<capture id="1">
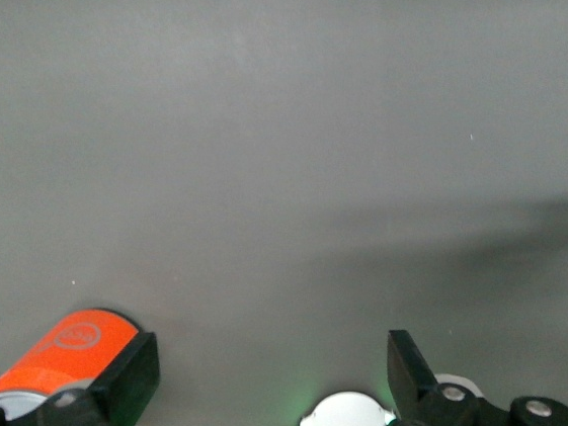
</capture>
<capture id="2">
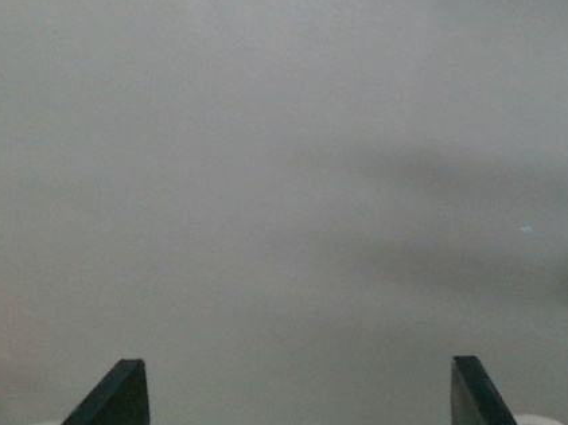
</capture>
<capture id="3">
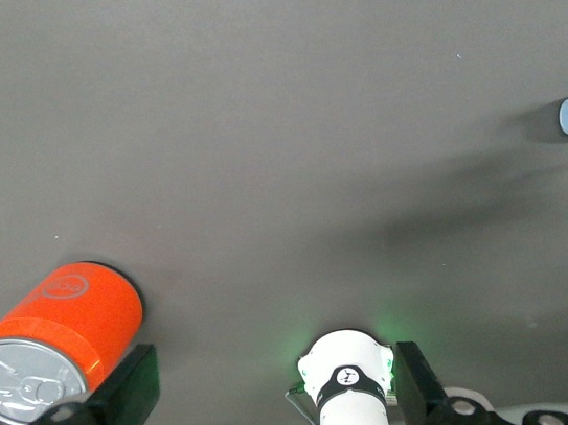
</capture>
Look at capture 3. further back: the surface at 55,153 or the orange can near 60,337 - The surface at 55,153.
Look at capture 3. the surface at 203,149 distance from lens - 65.8 cm.
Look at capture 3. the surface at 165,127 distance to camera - 64.7 cm.
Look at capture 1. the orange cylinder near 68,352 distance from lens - 60.2 cm.
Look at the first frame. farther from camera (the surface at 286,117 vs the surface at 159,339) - The surface at 159,339.
